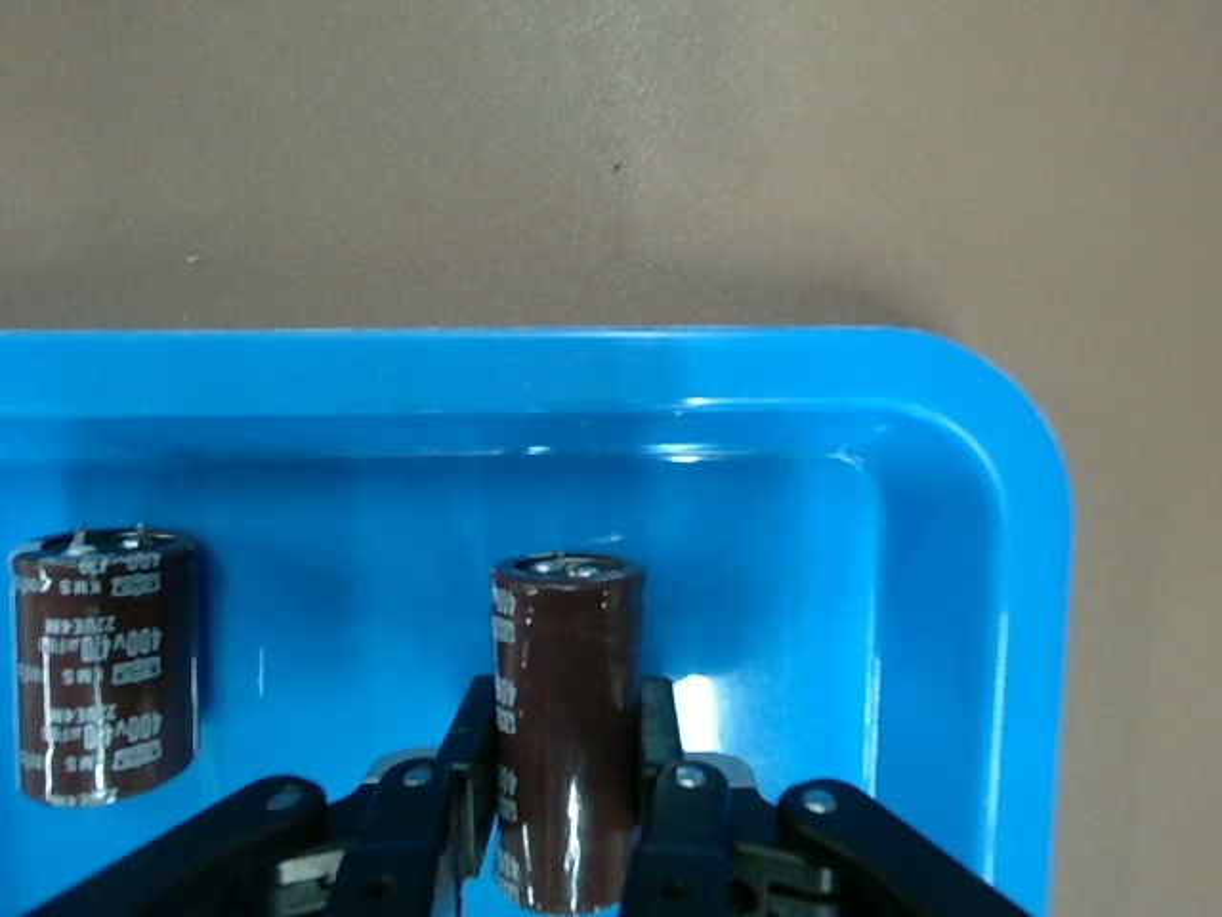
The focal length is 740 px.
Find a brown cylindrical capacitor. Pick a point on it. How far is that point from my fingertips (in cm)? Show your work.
Where the fingertips would meet: at (570, 746), depth: about 16.4 cm
Brown cylindrical capacitor: at (568, 726), depth: about 13.1 cm
Ahead = object depth - fingertip depth = 13.1 - 16.4 = -3.3 cm
Right of the fingertips: about 0.2 cm
Down from the fingertips: about -1.6 cm
Distance = sqrt(ahead^2 + right^2 + down^2) = sqrt((-3.3)^2 + 0.2^2 + (-1.6)^2) = 3.7 cm
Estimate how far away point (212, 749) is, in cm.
16.3
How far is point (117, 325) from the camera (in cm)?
15.3
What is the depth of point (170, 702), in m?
0.142
